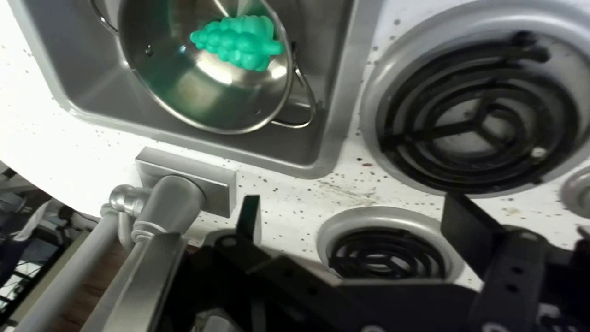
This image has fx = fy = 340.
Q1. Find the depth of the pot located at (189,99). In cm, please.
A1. 28.3 centimetres

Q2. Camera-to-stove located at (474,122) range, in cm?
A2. 20.3 centimetres

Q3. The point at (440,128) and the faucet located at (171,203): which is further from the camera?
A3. the faucet located at (171,203)

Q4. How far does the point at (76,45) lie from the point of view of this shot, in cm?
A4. 29.2 centimetres

